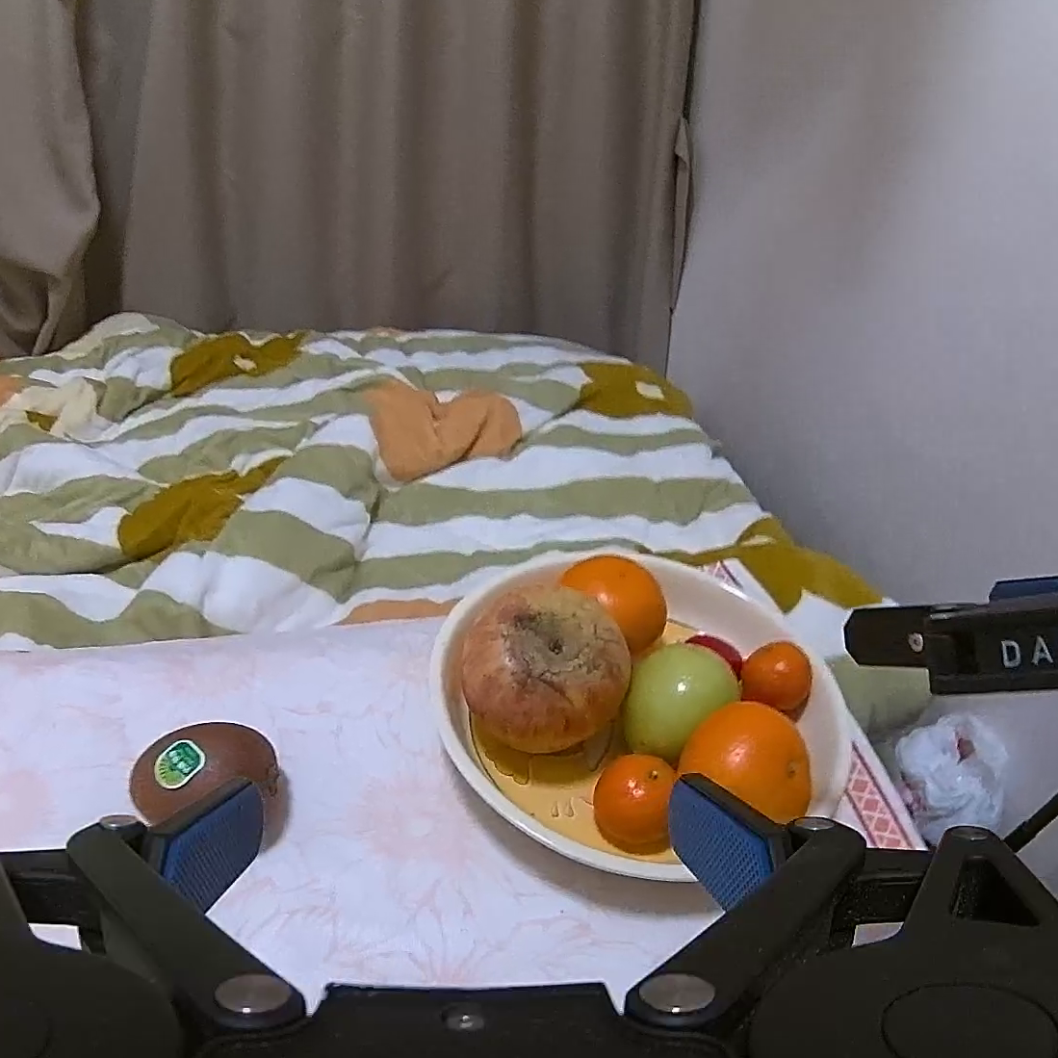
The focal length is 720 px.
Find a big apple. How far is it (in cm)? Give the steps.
Pixel: (544, 671)
Edge pixels: (495, 595), (590, 740)
Size in the image = sqrt((590 - 495)^2 + (740 - 595)^2) = 173 px
Physical size: about 7.1 cm
Distance from the camera = focal length * physical size / size in the image = 720 * 7.1 / 173 = 29.5 cm
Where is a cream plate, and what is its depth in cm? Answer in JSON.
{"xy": [833, 714], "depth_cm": 31.0}
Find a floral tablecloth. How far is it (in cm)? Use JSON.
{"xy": [371, 859], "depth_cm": 27.8}
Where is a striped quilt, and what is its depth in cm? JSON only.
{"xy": [274, 493], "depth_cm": 72.3}
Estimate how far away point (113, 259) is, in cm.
112.3
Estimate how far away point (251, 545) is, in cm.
65.0
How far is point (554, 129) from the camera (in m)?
1.134
